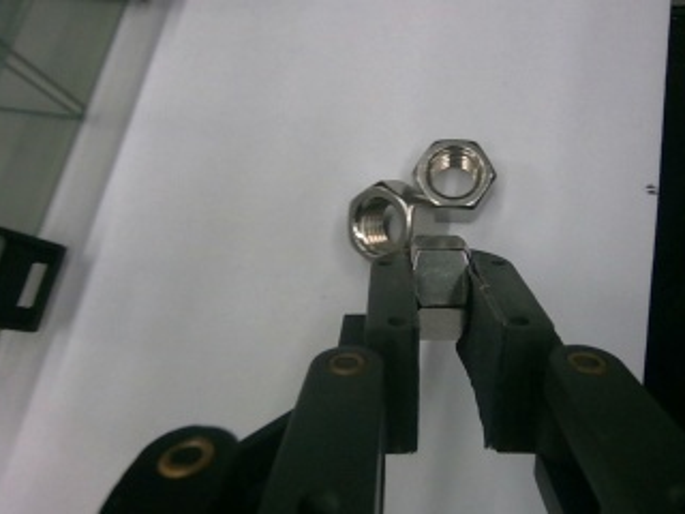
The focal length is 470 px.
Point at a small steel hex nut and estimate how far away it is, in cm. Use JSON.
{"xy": [452, 155], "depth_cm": 13.0}
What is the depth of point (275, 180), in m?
0.14
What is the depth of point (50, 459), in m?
0.13
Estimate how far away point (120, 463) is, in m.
0.13
